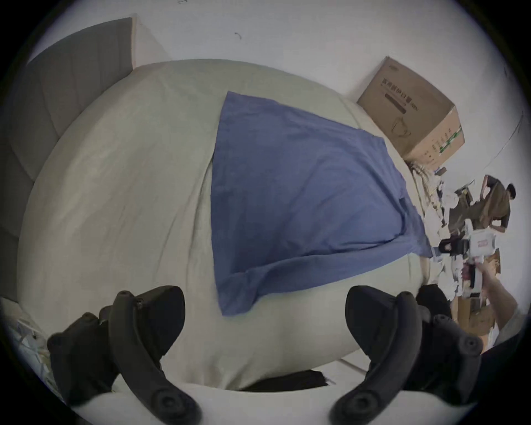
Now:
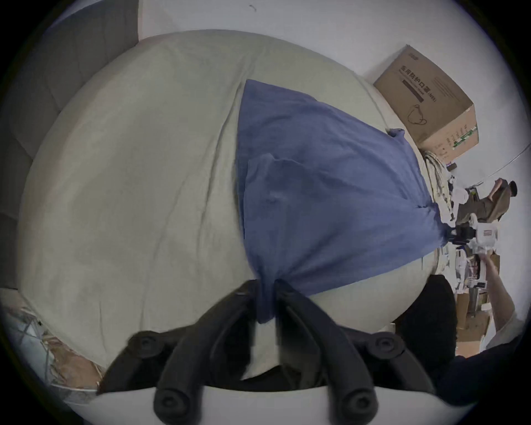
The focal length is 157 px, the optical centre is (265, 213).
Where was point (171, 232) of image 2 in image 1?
[165, 266]
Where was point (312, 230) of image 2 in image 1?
[287, 260]
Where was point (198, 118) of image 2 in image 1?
[185, 161]
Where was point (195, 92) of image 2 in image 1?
[182, 134]
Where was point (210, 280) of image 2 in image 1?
[199, 305]
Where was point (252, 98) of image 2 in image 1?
[233, 138]
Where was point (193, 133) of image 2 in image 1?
[180, 177]
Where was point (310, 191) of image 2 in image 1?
[285, 225]
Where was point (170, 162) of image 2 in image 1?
[162, 205]
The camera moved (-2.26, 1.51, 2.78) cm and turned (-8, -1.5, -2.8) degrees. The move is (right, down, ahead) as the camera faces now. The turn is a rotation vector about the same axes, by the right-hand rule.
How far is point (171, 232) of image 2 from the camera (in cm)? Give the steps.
In image 1: (165, 266)
Lens distortion: too large to triangulate
Depth ≈ 13.4 cm
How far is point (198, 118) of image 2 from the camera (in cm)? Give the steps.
In image 1: (185, 161)
Lens distortion: too large to triangulate
Depth ≈ 17.8 cm
